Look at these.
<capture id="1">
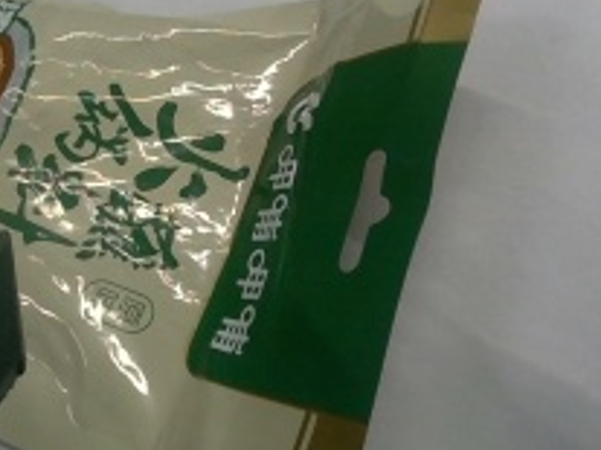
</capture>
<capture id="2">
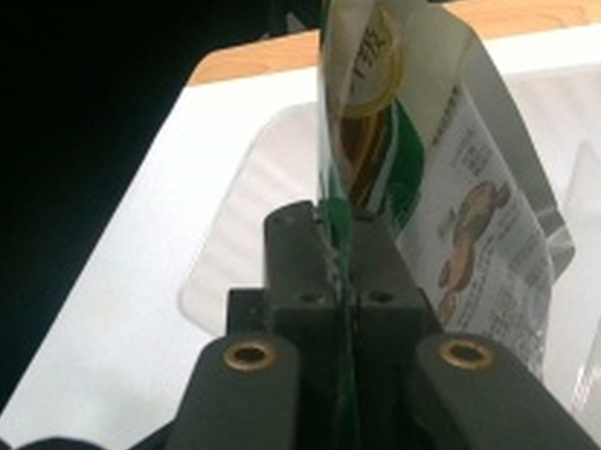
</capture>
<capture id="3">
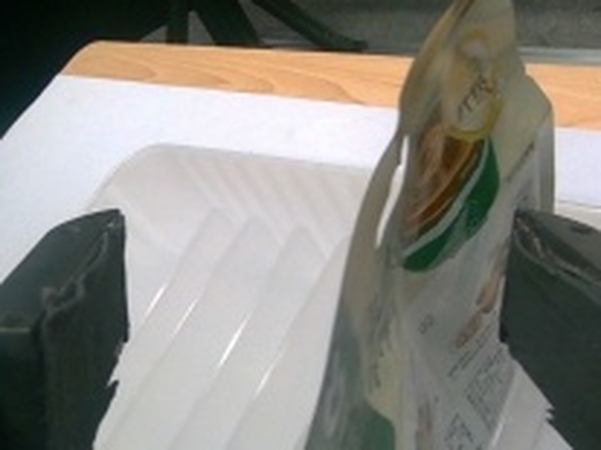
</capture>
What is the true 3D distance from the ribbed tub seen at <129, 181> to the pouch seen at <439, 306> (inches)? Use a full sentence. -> As the crow flies, the ribbed tub seen at <129, 181> to the pouch seen at <439, 306> is 7.7 inches.
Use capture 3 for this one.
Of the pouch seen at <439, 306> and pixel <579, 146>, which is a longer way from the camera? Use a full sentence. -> Between the pouch seen at <439, 306> and pixel <579, 146>, the one lying at greater depth is pixel <579, 146>.
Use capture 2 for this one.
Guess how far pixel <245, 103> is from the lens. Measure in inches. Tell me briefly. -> Looking through the camera, pixel <245, 103> is about 22.4 inches away.
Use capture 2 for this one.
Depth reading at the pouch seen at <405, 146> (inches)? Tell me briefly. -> The pouch seen at <405, 146> sits 4.8 inches from the camera.
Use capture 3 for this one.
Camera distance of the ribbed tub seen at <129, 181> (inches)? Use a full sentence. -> From the lens, the ribbed tub seen at <129, 181> is about 11.9 inches away.
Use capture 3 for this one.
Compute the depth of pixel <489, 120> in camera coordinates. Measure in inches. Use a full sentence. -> The estimated depth of pixel <489, 120> from the camera is 5.8 inches.
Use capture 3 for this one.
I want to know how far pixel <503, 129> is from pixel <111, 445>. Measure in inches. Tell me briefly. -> Between pixel <503, 129> and pixel <111, 445>, the distance is 8.4 inches.
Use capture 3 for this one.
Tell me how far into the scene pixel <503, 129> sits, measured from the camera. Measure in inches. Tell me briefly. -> Along the camera's viewing axis, pixel <503, 129> is 6.0 inches out.
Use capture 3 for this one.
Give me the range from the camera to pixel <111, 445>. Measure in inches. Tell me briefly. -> Along the camera's viewing axis, pixel <111, 445> is 10.7 inches out.
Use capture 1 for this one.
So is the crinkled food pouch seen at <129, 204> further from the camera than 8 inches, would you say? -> Nope.
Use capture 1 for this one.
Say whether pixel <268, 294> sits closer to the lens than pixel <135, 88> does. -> Yep.
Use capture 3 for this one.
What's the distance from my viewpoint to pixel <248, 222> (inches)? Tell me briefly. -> The z-distance from the camera to pixel <248, 222> is 11.6 inches.
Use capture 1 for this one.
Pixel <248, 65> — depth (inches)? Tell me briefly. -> The scene depth at pixel <248, 65> is 6.5 inches.
